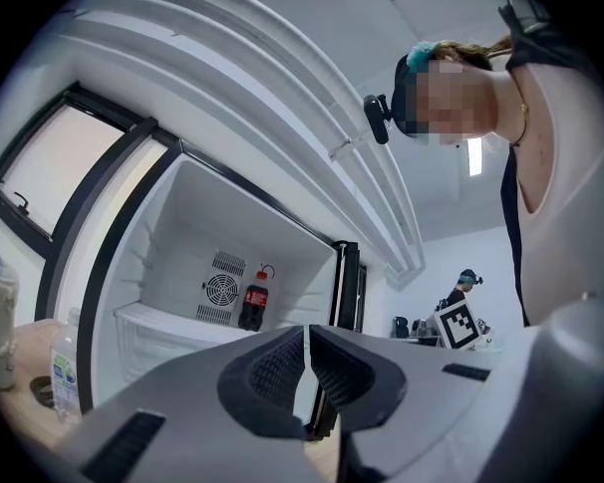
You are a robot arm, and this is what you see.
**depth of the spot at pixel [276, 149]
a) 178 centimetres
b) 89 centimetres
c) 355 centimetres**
b

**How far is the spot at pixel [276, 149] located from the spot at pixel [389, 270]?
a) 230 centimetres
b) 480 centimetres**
a

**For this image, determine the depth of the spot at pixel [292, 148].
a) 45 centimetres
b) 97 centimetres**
b

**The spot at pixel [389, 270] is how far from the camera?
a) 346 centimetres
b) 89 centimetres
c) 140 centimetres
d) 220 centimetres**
d

